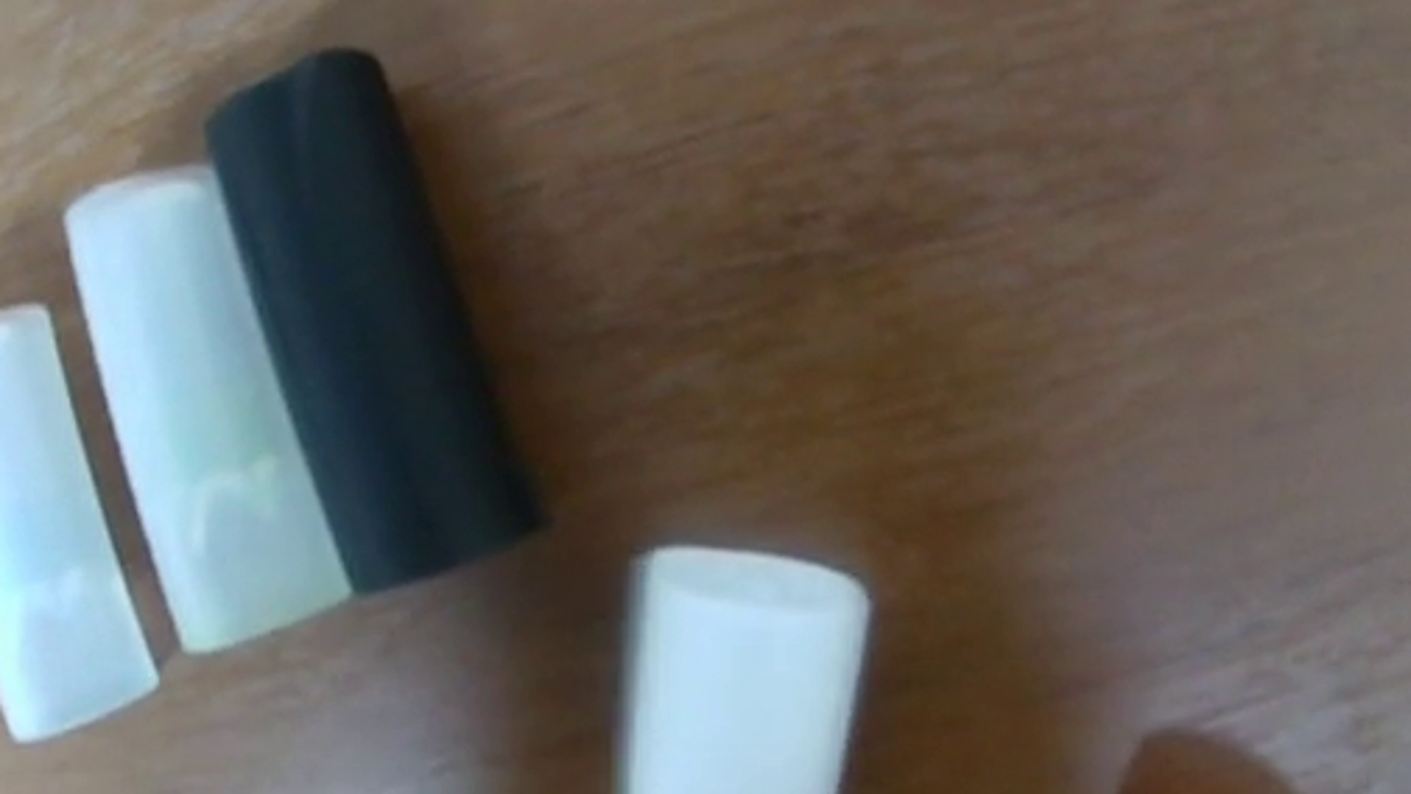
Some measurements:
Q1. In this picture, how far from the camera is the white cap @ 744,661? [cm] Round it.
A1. 8cm

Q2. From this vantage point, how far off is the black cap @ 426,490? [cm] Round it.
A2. 8cm

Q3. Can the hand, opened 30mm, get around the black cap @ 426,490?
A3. yes

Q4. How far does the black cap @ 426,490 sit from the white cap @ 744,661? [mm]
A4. 25mm

